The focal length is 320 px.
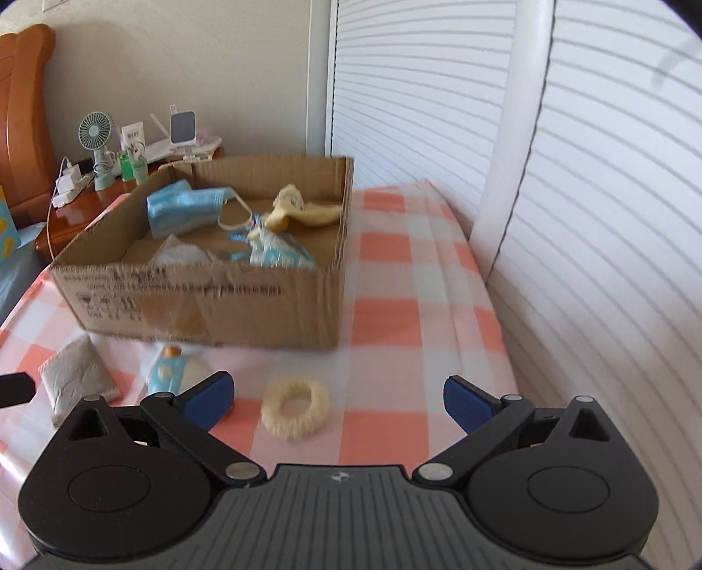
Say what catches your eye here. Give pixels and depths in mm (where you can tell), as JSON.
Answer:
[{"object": "cream fluffy ring", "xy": [295, 408]}, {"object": "checked tablecloth", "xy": [386, 307], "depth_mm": 280}]

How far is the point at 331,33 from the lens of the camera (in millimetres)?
719

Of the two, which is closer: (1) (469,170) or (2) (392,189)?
(1) (469,170)

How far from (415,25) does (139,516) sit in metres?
0.647

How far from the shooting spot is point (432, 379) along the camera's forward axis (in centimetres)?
22.5

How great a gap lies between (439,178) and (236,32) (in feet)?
2.493

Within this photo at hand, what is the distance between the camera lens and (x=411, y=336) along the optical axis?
256 mm

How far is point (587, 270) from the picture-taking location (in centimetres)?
23.2

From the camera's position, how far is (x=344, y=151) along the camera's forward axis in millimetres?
860

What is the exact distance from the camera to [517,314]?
0.335 m

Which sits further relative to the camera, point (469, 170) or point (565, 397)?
point (469, 170)

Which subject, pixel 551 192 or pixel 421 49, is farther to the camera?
pixel 421 49

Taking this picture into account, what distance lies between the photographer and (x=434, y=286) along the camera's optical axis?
0.998ft

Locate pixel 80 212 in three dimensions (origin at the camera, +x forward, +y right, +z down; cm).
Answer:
(56.5, -60.5, -20.6)

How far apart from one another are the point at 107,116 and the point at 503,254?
0.903m

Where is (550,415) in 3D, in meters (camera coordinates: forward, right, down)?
(0.076, 0.061, 0.033)

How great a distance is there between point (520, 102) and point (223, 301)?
0.328 m

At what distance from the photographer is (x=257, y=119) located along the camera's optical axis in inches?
34.77
